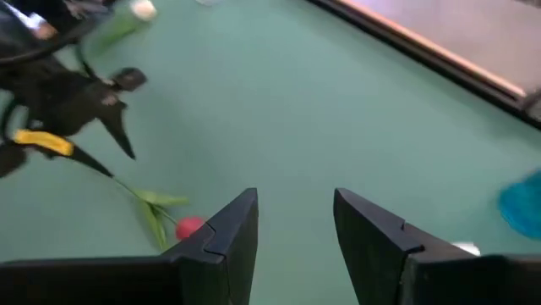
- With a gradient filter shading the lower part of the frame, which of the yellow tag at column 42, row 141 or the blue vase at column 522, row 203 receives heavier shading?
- the blue vase
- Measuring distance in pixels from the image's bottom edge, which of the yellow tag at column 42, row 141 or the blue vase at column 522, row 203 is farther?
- the yellow tag
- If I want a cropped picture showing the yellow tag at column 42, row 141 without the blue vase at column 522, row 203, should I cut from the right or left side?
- right
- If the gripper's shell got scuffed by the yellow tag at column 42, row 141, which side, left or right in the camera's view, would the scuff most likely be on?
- left
